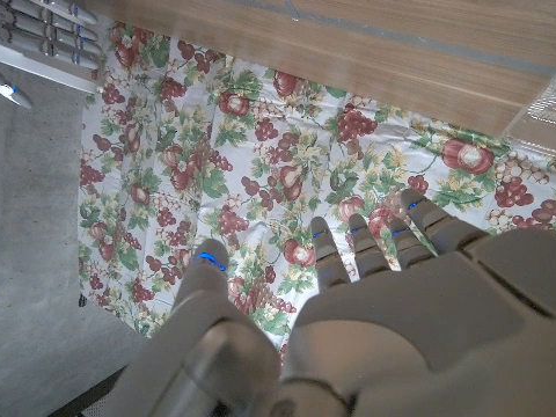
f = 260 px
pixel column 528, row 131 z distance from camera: 32.4 cm
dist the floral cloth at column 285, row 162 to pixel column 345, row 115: 19.0 cm
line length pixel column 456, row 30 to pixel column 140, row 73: 90.8 cm
